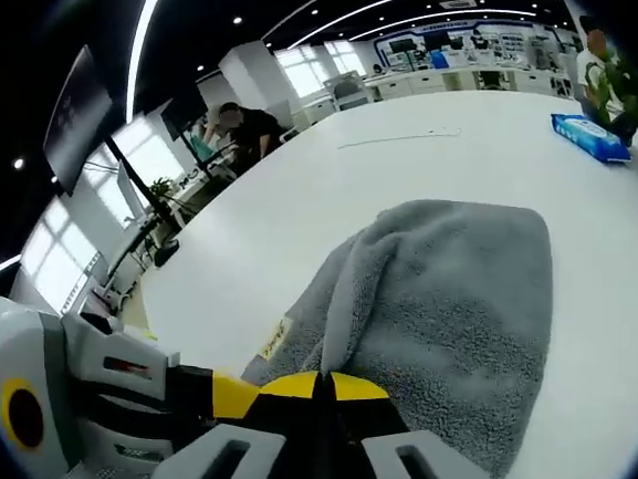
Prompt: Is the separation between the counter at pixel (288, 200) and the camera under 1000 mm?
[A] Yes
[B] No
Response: A

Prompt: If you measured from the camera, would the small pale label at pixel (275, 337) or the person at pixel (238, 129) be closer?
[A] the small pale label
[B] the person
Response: A

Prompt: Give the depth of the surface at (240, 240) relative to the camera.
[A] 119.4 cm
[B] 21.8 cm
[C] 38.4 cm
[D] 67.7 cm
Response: C

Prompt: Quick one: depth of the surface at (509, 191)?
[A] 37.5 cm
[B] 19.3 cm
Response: B

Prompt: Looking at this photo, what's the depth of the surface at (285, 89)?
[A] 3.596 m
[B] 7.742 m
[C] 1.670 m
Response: A

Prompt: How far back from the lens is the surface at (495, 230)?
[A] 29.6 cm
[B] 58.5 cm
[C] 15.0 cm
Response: C

